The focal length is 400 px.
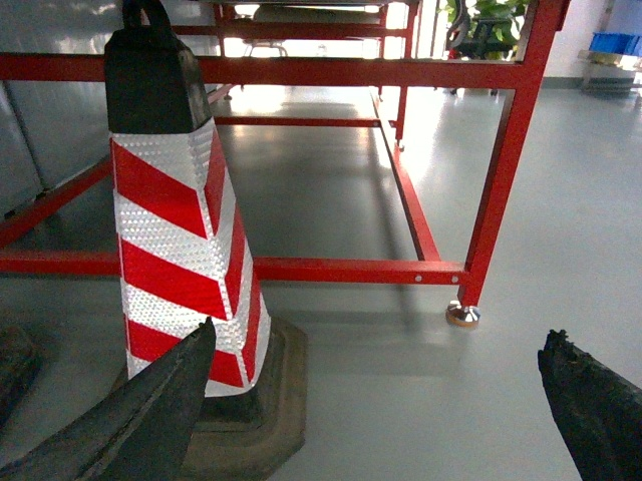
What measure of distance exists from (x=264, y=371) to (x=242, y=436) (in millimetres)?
113

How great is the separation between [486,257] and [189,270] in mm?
598

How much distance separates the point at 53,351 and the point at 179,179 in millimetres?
600

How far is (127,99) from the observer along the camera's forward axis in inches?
17.80

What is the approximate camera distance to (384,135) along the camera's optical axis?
68.51 inches

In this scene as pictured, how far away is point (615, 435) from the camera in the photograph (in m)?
0.07

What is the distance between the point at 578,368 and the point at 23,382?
3.019 feet

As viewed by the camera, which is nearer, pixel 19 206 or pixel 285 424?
pixel 285 424

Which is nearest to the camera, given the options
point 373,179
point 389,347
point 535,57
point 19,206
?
point 535,57

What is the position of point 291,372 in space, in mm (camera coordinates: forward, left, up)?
(762, 71, -236)

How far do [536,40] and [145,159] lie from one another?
59.4 cm

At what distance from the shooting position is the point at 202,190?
0.50 metres

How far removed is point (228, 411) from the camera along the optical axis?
2.123ft

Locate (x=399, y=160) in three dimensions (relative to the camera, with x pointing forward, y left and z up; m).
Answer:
(1.422, -0.252, 0.312)

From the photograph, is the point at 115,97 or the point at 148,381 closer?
the point at 148,381

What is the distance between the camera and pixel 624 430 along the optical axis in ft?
0.24

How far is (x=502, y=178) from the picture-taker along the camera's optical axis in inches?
29.18

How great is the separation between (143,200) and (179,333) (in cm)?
19.9

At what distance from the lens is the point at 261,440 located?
2.112 ft

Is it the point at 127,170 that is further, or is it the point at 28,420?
the point at 28,420

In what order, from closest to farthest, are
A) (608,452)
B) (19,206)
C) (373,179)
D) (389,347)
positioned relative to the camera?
(608,452), (389,347), (19,206), (373,179)

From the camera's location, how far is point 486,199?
2.547ft

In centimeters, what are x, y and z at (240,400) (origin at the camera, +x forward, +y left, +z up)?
(63.7, 14.1, -24.2)
